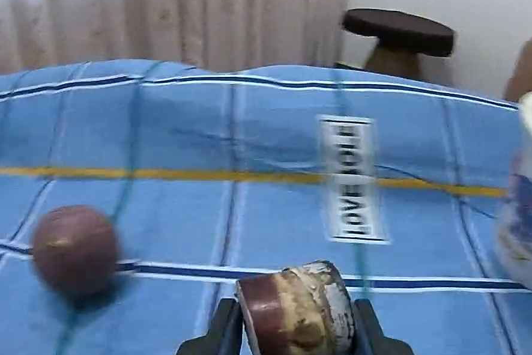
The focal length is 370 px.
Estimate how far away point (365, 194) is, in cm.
24.2
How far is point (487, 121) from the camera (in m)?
0.250
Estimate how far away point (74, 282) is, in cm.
15.9
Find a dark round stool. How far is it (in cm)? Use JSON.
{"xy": [402, 35], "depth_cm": 158.9}
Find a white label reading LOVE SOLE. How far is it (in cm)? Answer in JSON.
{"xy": [346, 140], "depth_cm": 24.4}
